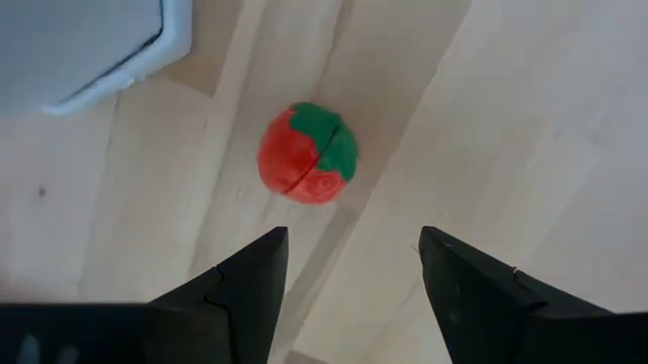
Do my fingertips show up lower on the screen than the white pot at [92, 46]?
yes
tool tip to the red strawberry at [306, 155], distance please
approx. 3.7 cm
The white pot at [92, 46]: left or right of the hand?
left
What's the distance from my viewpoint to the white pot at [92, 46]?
approx. 10.6 cm
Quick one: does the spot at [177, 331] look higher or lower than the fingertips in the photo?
lower
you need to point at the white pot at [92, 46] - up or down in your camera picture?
up
